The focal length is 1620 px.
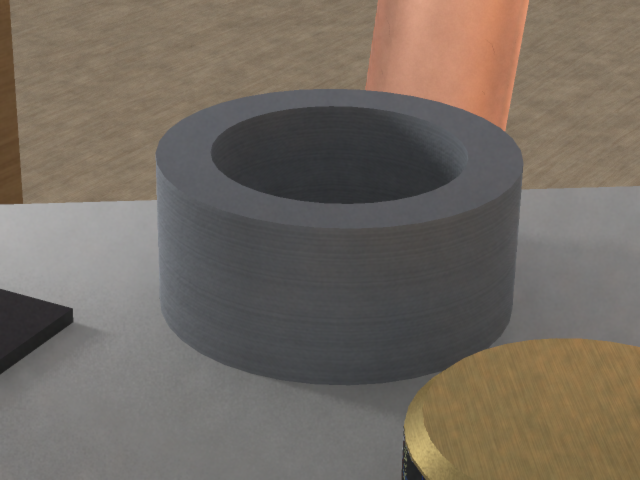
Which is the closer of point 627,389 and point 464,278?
point 627,389

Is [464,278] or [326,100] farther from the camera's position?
[326,100]

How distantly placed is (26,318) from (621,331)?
0.17 meters

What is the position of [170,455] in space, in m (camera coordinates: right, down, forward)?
(-0.038, 0.055, 0.417)

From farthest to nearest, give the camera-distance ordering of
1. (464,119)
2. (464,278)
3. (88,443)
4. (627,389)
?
1. (464,119)
2. (464,278)
3. (88,443)
4. (627,389)

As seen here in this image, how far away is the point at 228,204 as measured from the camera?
0.44 meters

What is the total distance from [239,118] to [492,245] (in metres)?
0.10

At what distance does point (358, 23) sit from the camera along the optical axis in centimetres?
466.2

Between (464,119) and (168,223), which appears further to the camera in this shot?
(464,119)

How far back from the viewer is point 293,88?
416.1 cm

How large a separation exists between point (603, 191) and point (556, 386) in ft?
0.67

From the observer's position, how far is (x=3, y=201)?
1809 millimetres

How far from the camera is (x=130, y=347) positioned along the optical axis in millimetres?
468

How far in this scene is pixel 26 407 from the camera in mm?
437

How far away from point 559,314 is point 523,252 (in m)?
0.04

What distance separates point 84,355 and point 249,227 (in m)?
0.07

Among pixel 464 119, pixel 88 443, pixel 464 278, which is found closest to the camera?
pixel 88 443

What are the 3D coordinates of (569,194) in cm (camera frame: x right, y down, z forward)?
(8.8, -1.6, 57.3)

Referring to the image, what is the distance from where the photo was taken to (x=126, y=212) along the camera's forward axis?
1.815 ft

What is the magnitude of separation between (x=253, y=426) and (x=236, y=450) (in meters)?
0.01

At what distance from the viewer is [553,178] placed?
143.86 inches

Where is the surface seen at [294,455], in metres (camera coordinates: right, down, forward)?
(-0.007, 0.056, 0.418)

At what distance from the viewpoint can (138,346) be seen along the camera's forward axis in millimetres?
469
